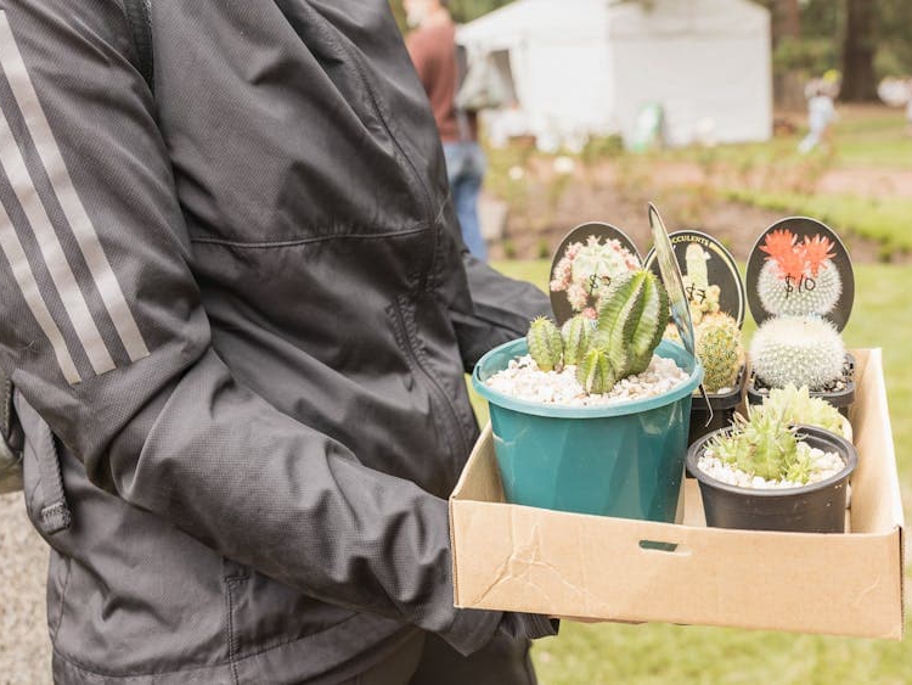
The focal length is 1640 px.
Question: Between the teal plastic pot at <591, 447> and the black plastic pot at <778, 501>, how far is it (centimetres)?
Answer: 12.8 cm

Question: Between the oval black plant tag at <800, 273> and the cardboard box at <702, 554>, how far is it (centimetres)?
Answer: 36.1 cm

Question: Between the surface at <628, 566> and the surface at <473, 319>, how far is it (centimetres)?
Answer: 39.8 cm

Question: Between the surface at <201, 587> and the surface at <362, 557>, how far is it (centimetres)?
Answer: 14.1 cm

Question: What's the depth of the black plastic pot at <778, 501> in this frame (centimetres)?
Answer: 106.9 cm

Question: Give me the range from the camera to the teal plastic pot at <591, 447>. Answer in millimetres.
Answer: 1089 mm

